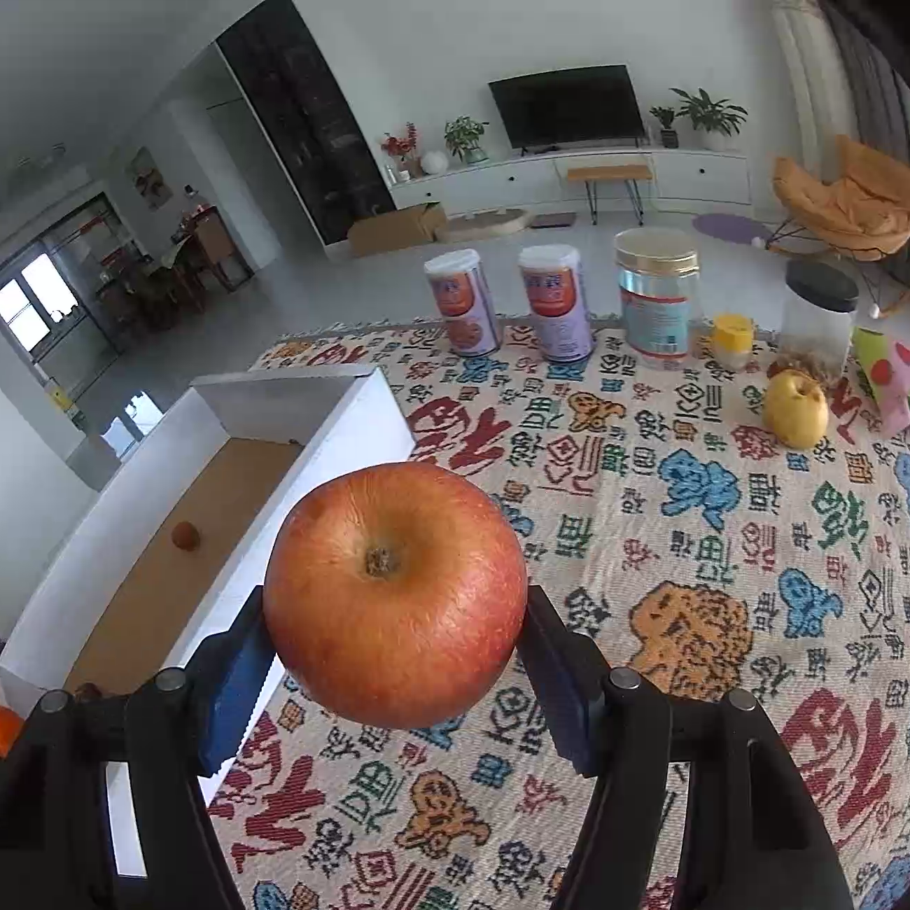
In comparison to the box at column 402, row 229, how is the cloth at column 717, row 557 placed relative to the camera: closer or farther?
closer
Relative to the cloth at column 717, row 557, which way is the apple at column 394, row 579 in the photo: right or left?
left
If the robot picked up the cloth at column 717, row 557 and set it down at the apple, would the object move farther from the camera or closer to the camera?
closer
